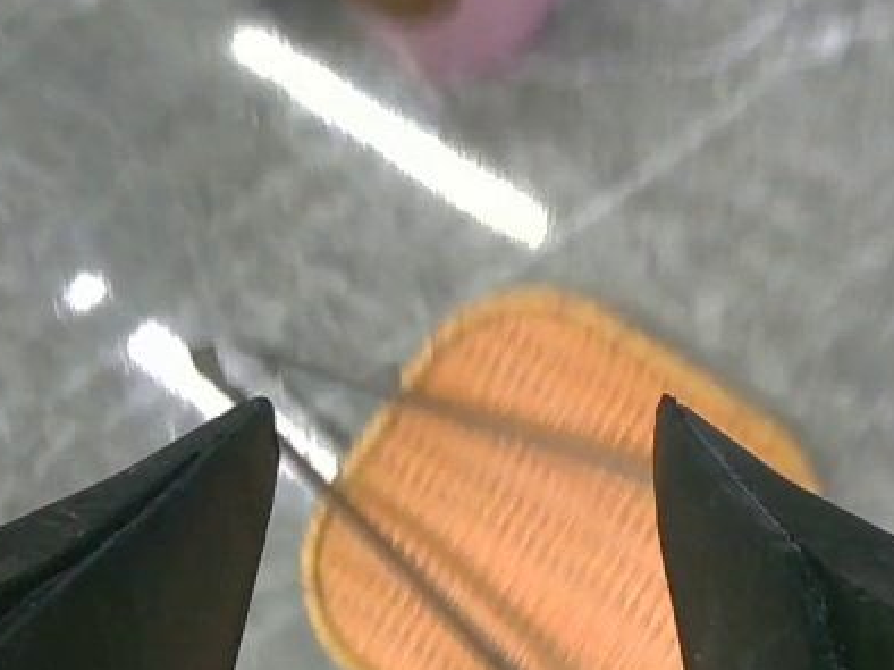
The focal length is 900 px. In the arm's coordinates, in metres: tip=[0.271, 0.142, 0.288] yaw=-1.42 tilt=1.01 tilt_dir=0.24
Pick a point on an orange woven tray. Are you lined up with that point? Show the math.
Orange woven tray: pixel (536, 541)
Going straight down, the gripper lands at: (571, 424)
Gap right in the image ≈ -0.016 m
Gap up in the image ≈ -0.052 m
Image right, in the arm's axes = (cos(yaw), sin(yaw)) = (cos(-1.42), sin(-1.42)) = (0.150, -0.989)
Image up, in the arm's axes = (-sin(yaw), cos(yaw)) = (0.989, 0.150)
Move = gap right × image right + gap up × image up = -0.016 × (0.150, -0.989) + (-0.052) × (0.989, 0.150) = (-0.054, 0.008) m
New position = tip + move = (0.271, 0.142) + (-0.054, 0.008) = (0.217, 0.150) m
Distance to move = √((-0.054)² + 0.008²) = 0.055 m
Lined up (within 0.02 m)? 0.055 ≥ 0.02, so no
